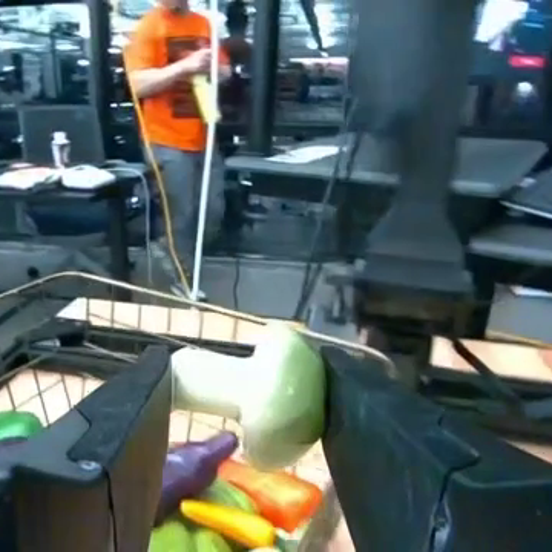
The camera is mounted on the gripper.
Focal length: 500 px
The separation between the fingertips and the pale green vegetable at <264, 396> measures 1.3 centimeters.
